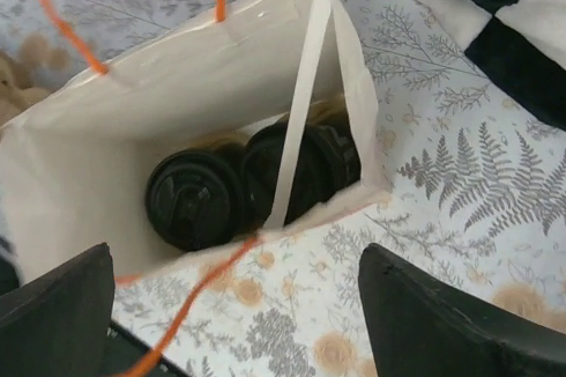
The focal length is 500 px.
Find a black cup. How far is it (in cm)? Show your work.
Pixel: (198, 209)
Edges: (145, 205), (244, 192)
Size in pixels = √((244 - 145)² + (205 - 192)²) = 100 px
Actual size ≈ 8.6 cm
Distance from the camera = focal length · actual size / size in pixels = 500 · 8.6 / 100 = 43.0 cm
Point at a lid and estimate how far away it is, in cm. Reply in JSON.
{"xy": [313, 187], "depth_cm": 38.2}
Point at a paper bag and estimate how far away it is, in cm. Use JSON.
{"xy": [259, 59], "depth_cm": 33.6}
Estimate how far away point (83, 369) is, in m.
0.12
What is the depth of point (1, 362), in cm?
8.0
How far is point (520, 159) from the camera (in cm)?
45.3
